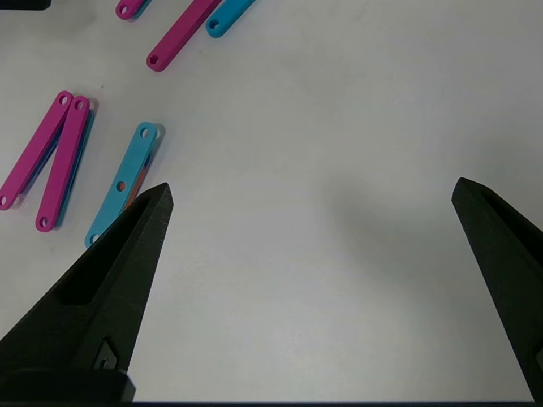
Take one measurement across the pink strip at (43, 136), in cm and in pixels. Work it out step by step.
True size ≈ 13.0 cm
Edge pixels: (0, 209), (70, 93)
Apparent size = sqrt((70 - 0)^2 + (209 - 93)^2) = 135 px
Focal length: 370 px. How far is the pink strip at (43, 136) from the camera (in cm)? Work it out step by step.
Depth = focal length * true size / apparent size = 370 * 13.0 / 135 = 35.6 cm
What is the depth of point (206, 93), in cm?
31.8
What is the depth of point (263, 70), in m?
0.307
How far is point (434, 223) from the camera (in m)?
0.251
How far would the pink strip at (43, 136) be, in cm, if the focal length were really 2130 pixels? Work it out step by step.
Depth = focal length * true size / apparent size = 2130 * 13.0 / 135 = 205.1 cm
